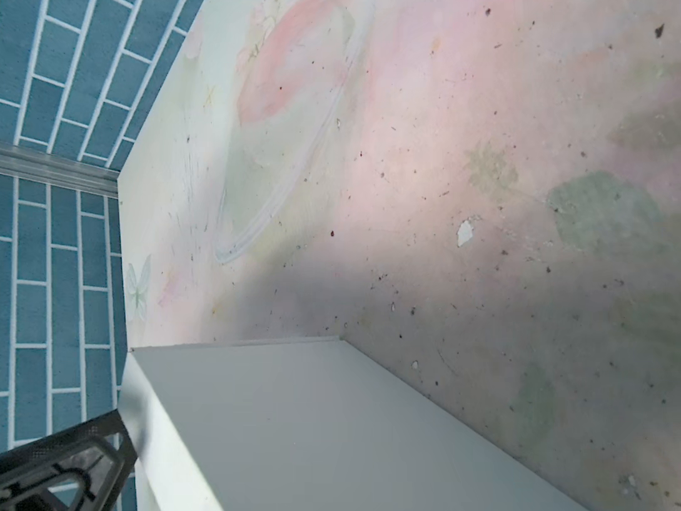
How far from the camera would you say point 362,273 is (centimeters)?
27.8 centimeters
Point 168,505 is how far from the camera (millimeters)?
142 millimeters
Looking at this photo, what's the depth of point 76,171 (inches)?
29.8 inches
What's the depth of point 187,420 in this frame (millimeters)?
151 millimeters
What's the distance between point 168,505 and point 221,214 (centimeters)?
33.0 centimeters
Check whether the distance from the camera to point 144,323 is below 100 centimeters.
yep
